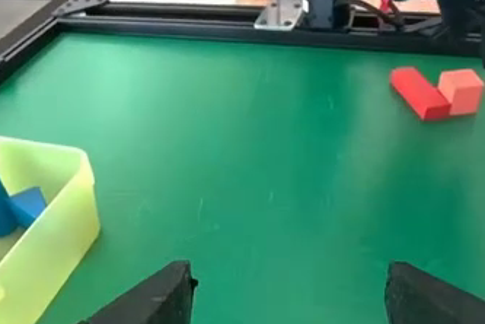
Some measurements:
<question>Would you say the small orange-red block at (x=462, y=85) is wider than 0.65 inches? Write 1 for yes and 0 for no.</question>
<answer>1</answer>
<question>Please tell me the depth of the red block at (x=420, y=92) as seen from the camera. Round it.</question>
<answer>18 inches</answer>
